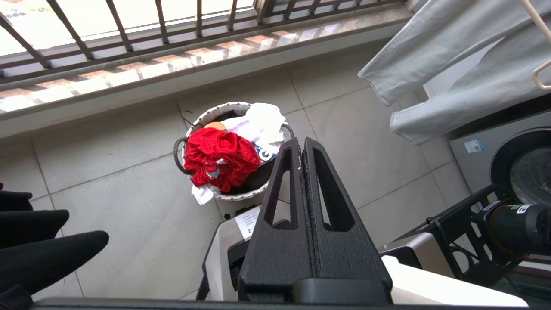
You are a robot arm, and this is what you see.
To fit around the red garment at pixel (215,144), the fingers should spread 10 inches.
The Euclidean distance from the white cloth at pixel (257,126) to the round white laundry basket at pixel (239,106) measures 4 inches.
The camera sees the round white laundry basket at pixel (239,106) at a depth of 43 inches.
